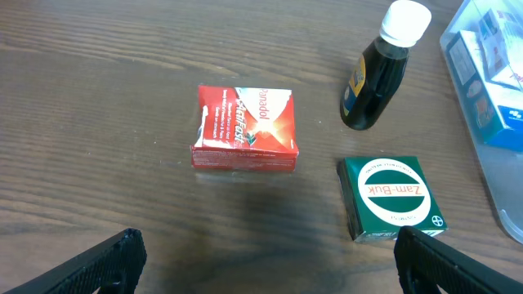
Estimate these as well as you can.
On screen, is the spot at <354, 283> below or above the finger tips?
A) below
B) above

A) below

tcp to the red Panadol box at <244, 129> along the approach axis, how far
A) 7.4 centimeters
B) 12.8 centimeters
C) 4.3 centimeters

B) 12.8 centimeters

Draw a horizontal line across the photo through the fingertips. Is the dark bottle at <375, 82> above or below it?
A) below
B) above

B) above

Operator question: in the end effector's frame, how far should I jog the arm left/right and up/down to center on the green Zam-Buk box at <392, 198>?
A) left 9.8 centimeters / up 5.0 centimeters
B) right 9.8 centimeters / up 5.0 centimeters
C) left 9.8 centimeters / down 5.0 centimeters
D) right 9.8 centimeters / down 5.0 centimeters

D) right 9.8 centimeters / down 5.0 centimeters

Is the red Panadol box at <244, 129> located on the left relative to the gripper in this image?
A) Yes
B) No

A) Yes

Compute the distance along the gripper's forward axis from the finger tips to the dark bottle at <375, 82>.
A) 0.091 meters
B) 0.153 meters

B) 0.153 meters

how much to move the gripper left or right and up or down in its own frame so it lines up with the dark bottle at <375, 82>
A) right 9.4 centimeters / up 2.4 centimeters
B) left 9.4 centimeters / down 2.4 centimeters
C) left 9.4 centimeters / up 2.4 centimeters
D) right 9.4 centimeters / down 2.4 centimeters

A) right 9.4 centimeters / up 2.4 centimeters

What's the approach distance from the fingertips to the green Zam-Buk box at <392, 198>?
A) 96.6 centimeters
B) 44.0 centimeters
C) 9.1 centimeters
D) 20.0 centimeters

C) 9.1 centimeters

